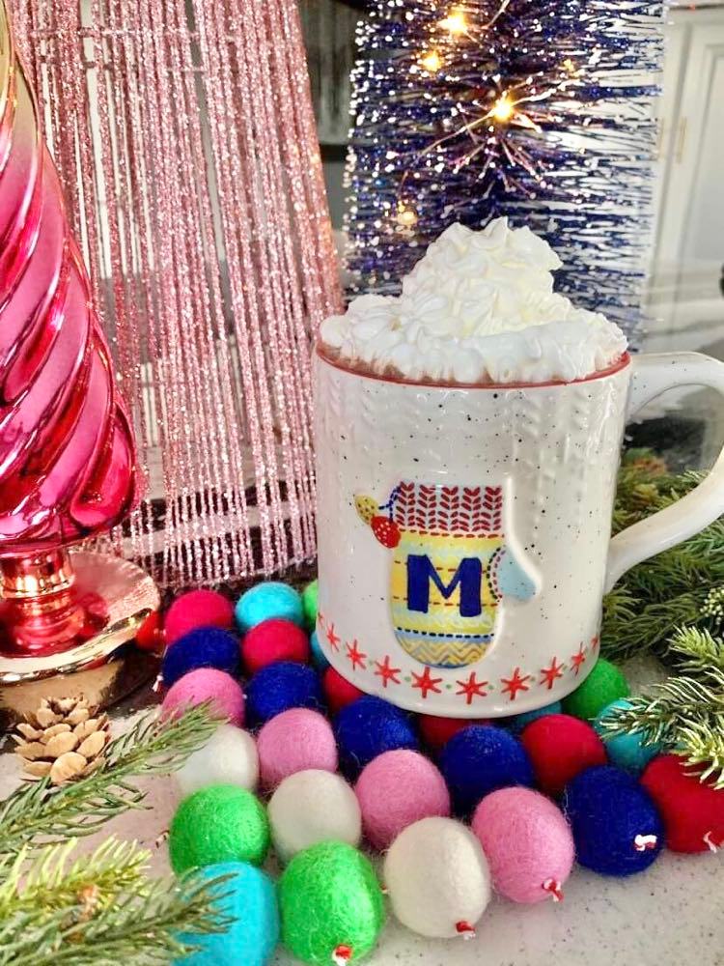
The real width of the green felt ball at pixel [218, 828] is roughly 2.4 cm.
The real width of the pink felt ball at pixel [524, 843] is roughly 2.8 cm.
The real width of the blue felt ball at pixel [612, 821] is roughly 2.7 cm.
